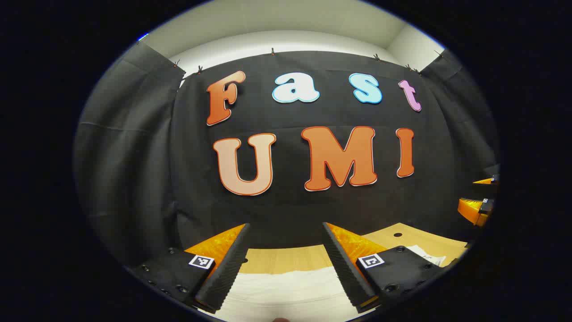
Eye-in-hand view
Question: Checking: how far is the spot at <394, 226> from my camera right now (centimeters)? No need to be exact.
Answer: 58 centimeters

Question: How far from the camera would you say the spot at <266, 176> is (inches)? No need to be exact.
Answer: 25 inches

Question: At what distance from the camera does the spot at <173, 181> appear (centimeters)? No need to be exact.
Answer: 61 centimeters

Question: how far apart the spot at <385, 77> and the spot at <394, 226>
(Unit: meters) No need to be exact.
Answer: 1.15 meters

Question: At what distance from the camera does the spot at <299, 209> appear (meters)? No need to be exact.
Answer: 0.62 meters

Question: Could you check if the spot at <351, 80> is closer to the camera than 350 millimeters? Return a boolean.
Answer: false

